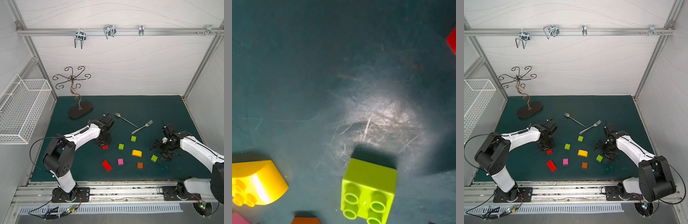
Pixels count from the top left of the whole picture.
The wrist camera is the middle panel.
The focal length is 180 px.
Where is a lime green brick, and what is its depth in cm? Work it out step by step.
Location: (368, 192)
Edges: (361, 217), (374, 163)
Size in pixels = √((374 - 361)² + (217 - 163)²) = 56 px
Physical size ≈ 3.5 cm
Depth = focal length × physical size / size in pixels = 180 × 3.5 / 56 = 11.2 cm
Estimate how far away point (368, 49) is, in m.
0.083
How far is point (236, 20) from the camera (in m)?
0.095
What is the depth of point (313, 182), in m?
0.149
